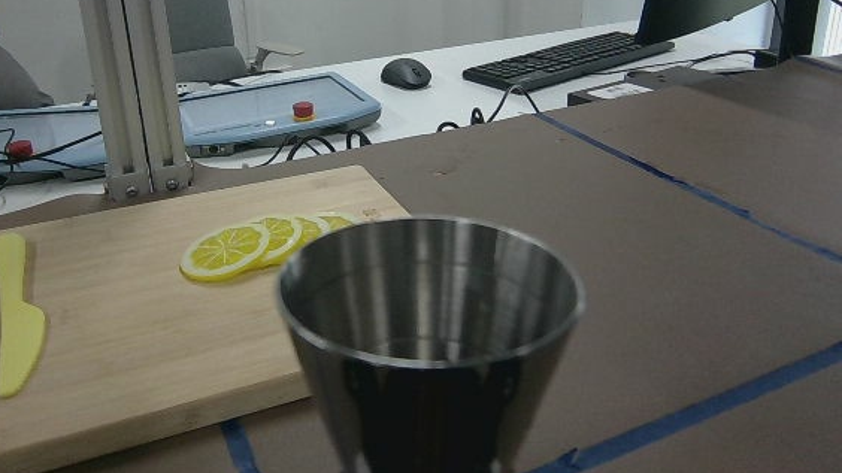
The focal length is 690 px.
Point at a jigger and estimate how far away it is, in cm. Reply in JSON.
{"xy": [432, 323], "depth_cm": 13.4}
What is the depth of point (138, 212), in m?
0.520
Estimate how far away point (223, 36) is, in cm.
214.9
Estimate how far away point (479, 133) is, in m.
0.697
